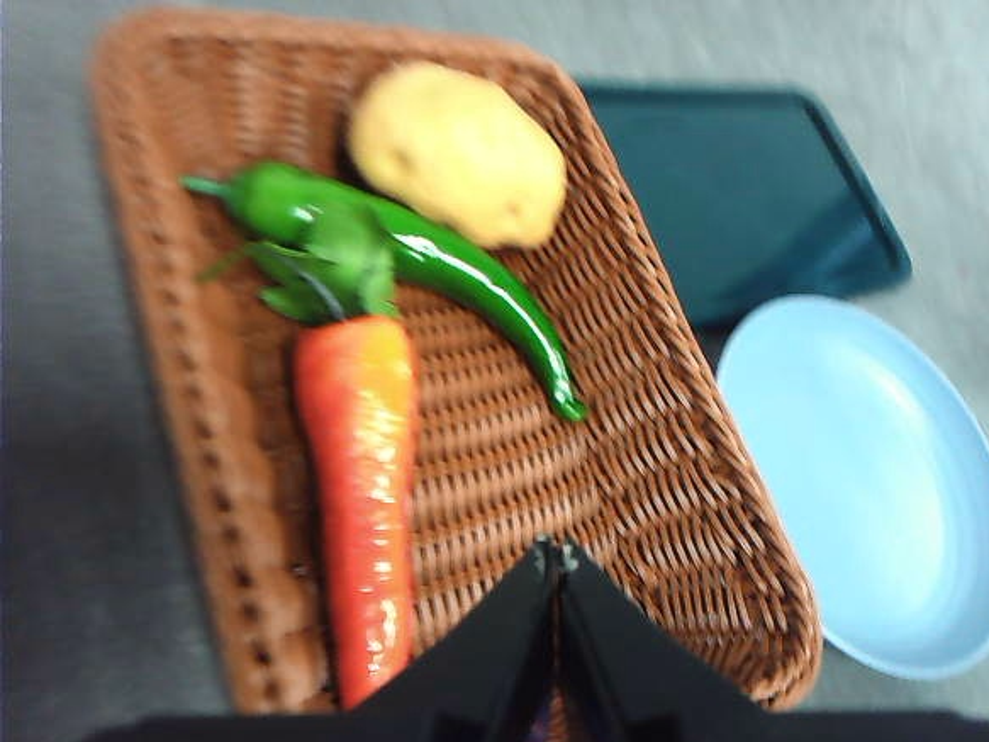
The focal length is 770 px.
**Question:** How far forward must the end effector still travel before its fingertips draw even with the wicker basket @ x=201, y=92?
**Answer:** 19.4cm along the approach axis.

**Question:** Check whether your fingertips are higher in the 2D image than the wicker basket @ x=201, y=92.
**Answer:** No.

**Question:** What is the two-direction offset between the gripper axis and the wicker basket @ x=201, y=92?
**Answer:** It's 13.1cm left and 8.1cm up.

